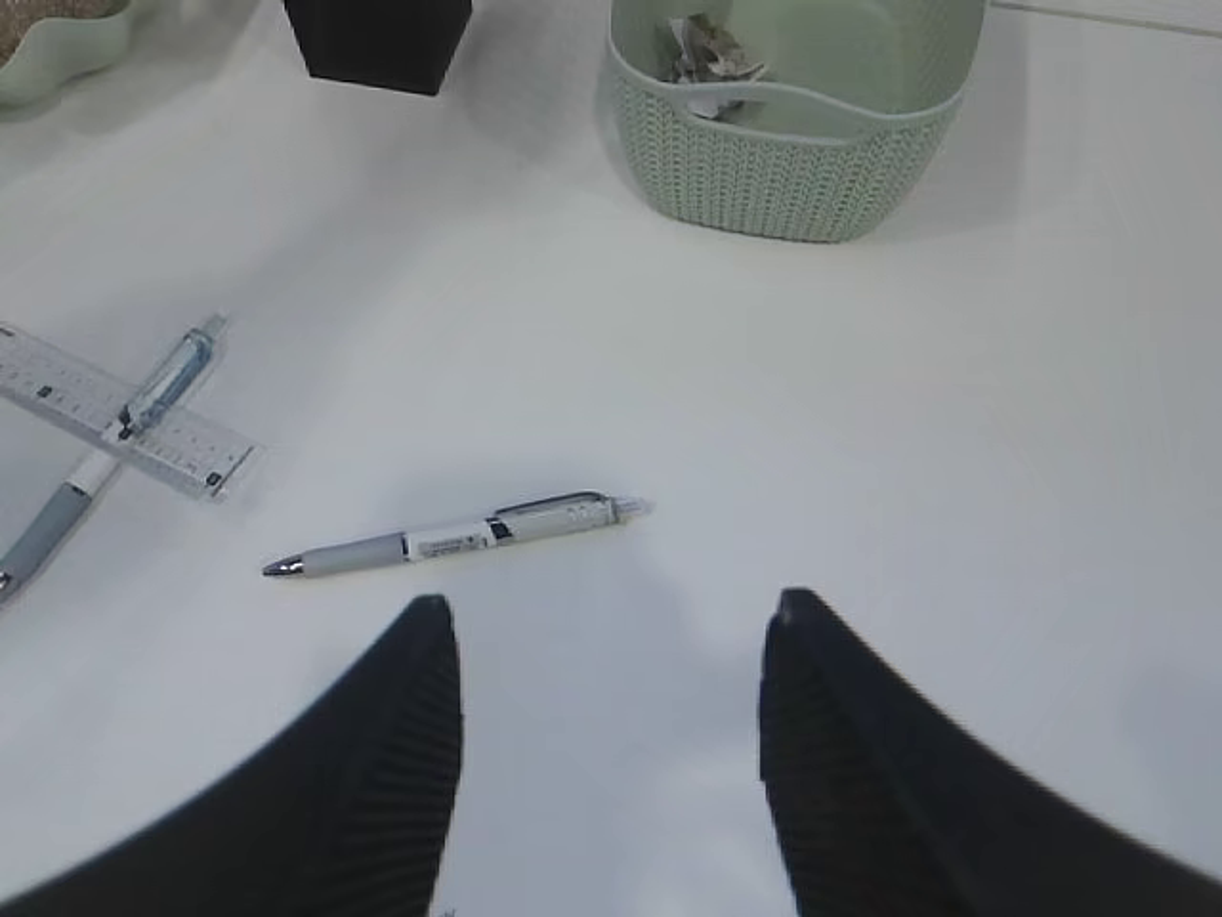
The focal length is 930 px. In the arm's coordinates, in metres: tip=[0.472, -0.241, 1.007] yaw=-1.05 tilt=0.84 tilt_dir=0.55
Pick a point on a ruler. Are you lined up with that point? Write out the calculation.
Ruler: pixel (121, 405)
Where the gripper would land, going straight down: (614, 753)
Offset right in the picture ≈ -0.208 m
Offset up in the picture ≈ 0.144 m
Picture right, in the arm's axes = (cos(yaw), sin(yaw)) = (cos(-1.05), sin(-1.05)) = (0.498, -0.867)
Picture up, in the arm's axes = (-sin(yaw), cos(yaw)) = (0.867, 0.498)
Move = offset right · picture right + offset up · picture up = -0.208 · (0.498, -0.867) + 0.144 · (0.867, 0.498) = (0.021, 0.252) m
New position = tip + move = (0.472, -0.241) + (0.021, 0.252) = (0.493, 0.011) m
Distance to move = √(0.021² + 0.252²) = 0.253 m
Lined up (within 0.02 m)? 0.253 ≥ 0.02, so no
